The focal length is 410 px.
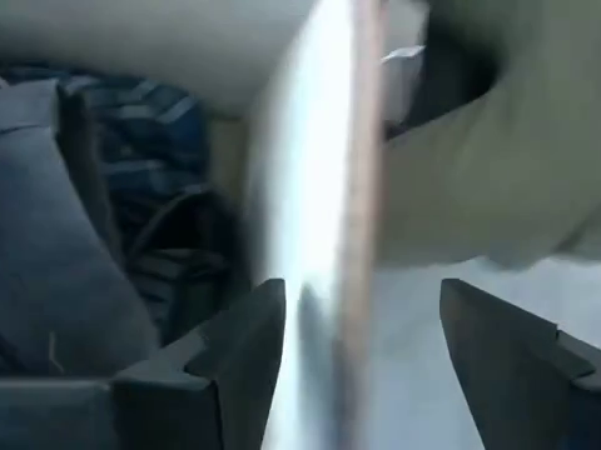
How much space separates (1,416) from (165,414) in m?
0.014

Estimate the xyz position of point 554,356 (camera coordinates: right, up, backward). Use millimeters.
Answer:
(40, -21, -61)

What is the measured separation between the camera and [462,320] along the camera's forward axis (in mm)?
88

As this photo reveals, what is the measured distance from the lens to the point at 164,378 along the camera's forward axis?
0.191 ft

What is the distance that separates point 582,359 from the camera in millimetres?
60

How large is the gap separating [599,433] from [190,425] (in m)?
0.053

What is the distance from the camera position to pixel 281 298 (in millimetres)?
96

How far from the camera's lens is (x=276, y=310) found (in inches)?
3.55

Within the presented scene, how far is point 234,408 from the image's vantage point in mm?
65

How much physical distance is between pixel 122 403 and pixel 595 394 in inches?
2.26

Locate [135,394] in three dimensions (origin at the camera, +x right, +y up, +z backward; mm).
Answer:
(-15, -16, -38)

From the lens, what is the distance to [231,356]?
0.065 m

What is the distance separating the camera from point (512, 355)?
0.226 feet

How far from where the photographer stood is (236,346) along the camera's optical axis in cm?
6.8

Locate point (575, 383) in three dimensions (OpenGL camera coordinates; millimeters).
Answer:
(39, -23, -54)
